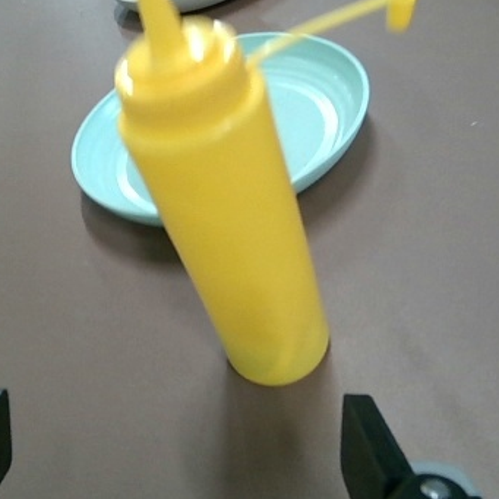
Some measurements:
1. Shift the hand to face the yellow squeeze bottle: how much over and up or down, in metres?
Right 0.005 m and up 0.079 m.
